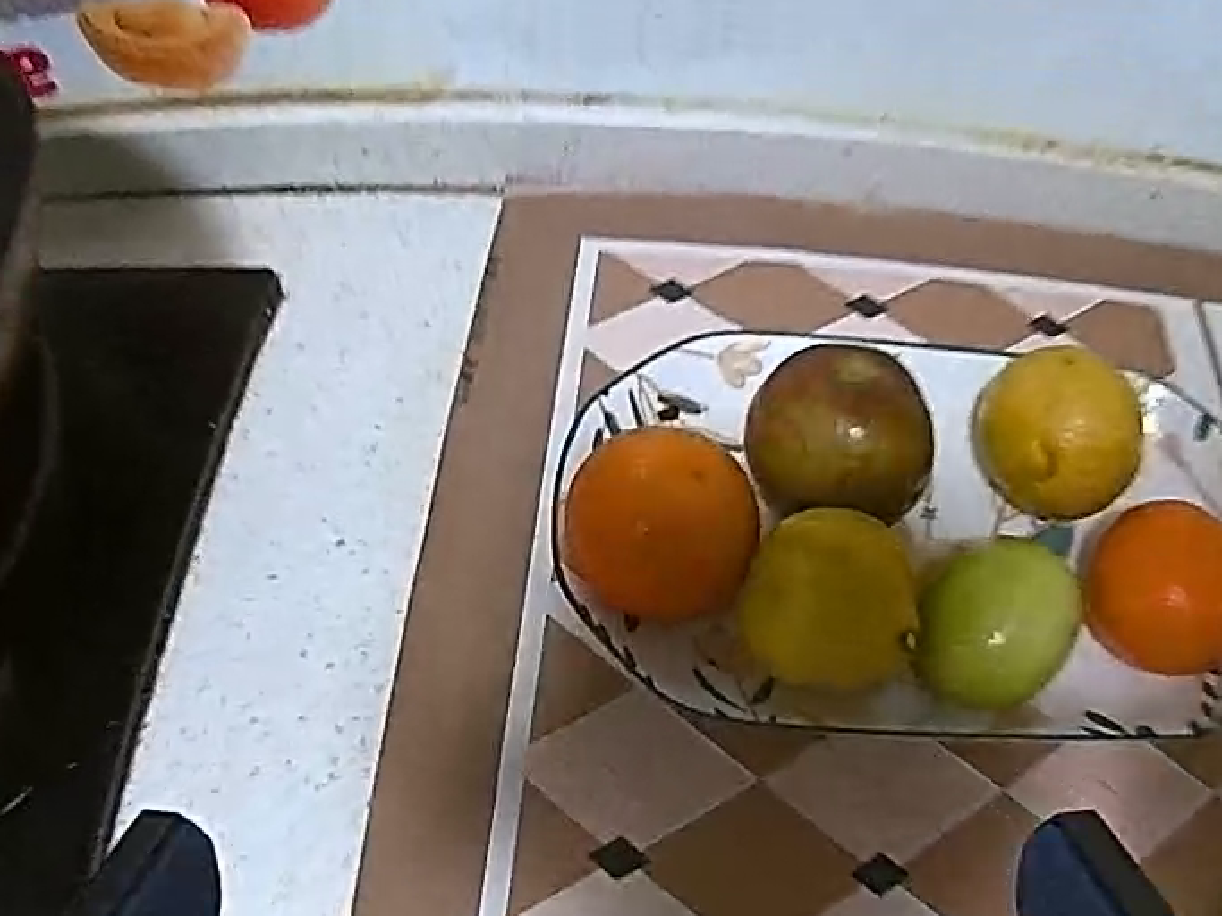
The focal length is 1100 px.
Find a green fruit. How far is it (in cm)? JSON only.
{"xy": [1008, 600], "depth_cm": 31.4}
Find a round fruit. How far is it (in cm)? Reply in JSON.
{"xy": [659, 528], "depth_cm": 33.0}
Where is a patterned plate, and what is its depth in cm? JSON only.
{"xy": [698, 383], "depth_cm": 40.8}
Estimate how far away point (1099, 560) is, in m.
0.341
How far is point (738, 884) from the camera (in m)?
0.329
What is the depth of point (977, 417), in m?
0.374
